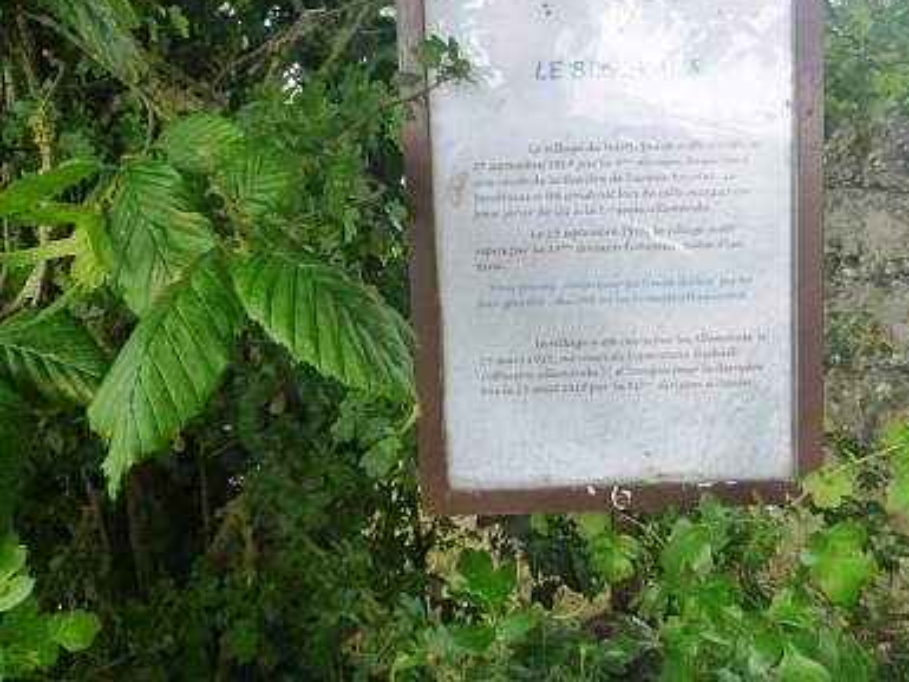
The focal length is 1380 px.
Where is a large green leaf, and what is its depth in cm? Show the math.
Pixel: (168, 366)
Edges: (107, 480), (225, 263)
Size in the image = sqrt((225 - 107)^2 + (480 - 263)^2) = 247 px
Real size: about 10.3 cm
Depth = focal length * real size / size in the image = 1380 * 10.3 / 247 = 57.5 cm
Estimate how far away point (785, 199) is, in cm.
77.5
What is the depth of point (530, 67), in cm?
76.2
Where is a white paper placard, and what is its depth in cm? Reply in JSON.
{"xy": [617, 227], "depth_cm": 76.5}
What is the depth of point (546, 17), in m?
0.760
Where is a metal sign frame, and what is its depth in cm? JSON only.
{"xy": [806, 201], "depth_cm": 77.4}
